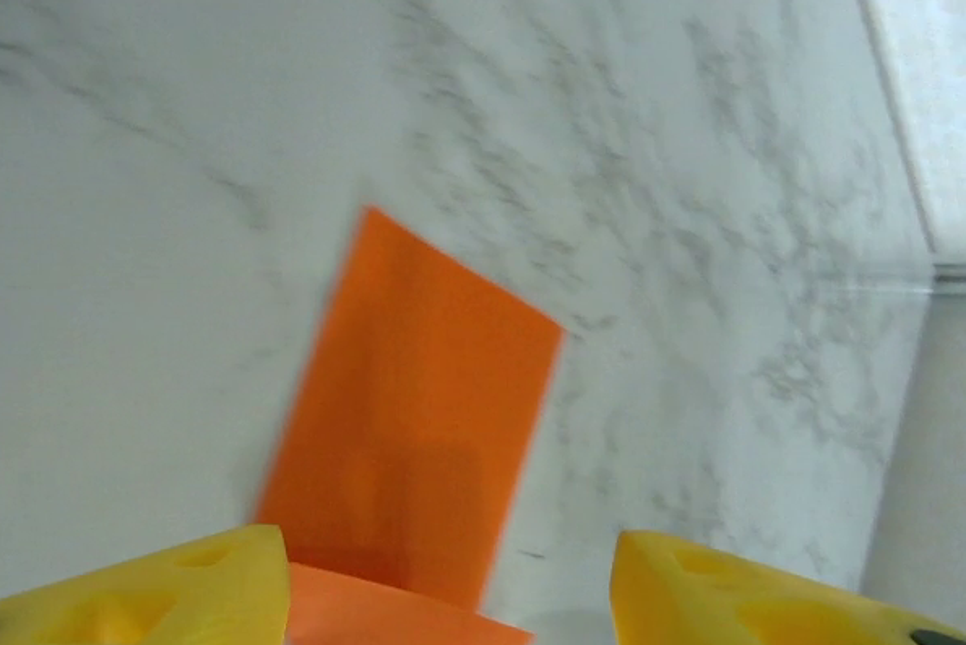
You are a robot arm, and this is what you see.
Is the orange paper at (x=393, y=476) on the left or right of the gripper as seen in the photo? Answer in a sentence.

I'm going with left.

Robot, how far forward along the gripper's pointing direction is the orange paper at (x=393, y=476) from your fingertips? Tell me briefly.

8.4 cm or so.

